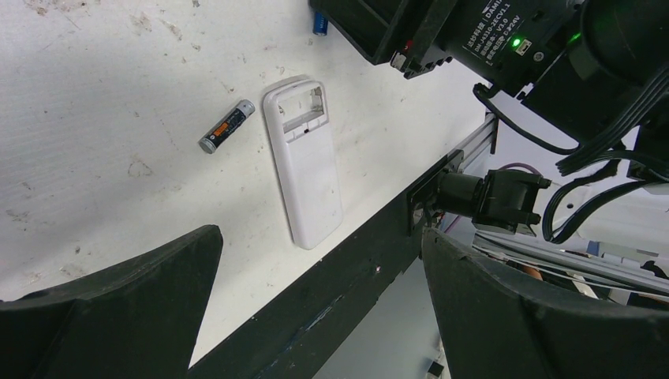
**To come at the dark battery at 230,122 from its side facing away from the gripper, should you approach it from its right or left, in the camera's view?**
Left.

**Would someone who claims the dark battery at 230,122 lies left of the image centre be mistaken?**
No.

